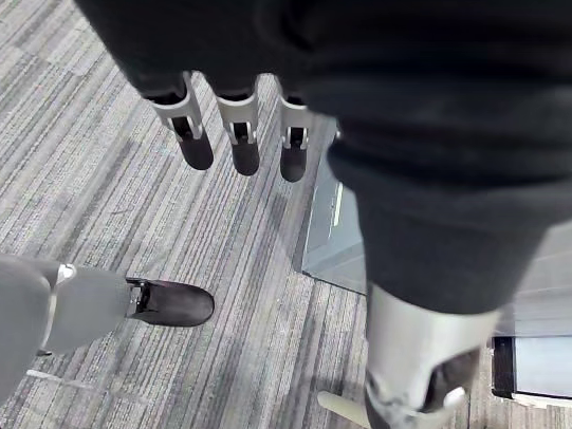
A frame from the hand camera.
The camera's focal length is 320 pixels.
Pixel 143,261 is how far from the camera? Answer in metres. Roughly 0.521 m.
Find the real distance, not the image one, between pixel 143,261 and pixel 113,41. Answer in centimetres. It's about 51.2 cm.
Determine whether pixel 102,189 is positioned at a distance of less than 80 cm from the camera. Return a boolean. true
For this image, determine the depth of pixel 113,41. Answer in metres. Pixel 113,41 sits about 0.062 m away.
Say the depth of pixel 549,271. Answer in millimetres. It's about 324 mm away.
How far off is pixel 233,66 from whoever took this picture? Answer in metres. The camera is 0.063 m from pixel 233,66.
